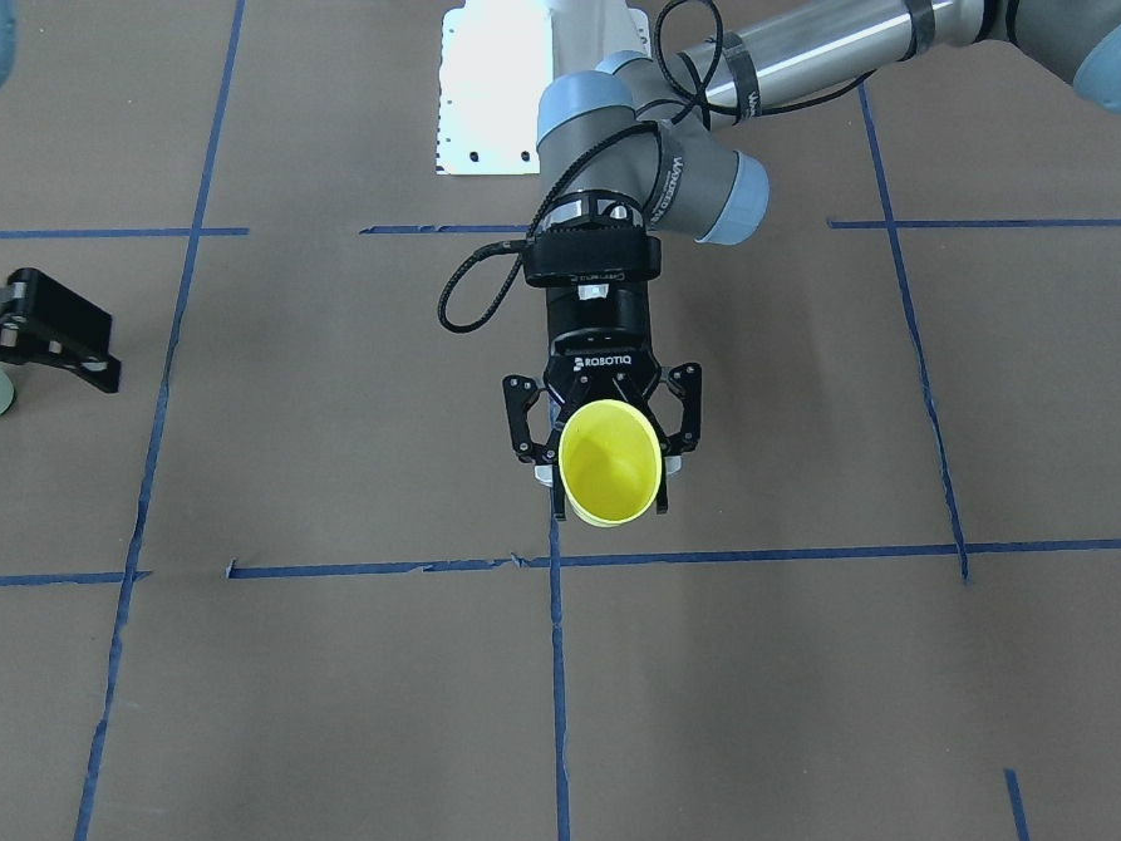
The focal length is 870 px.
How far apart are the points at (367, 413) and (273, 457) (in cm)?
10.1
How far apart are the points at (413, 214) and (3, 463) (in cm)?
49.1
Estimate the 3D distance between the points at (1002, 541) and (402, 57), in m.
0.91
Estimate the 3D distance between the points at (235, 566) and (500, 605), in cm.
25.3
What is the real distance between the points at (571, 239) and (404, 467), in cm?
39.7
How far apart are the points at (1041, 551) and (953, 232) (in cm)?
39.4
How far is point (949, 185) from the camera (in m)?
1.06
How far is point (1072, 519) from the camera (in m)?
0.88
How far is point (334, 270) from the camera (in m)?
0.96
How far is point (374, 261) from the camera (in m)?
0.96
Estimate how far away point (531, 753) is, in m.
0.76
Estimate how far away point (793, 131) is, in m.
1.07
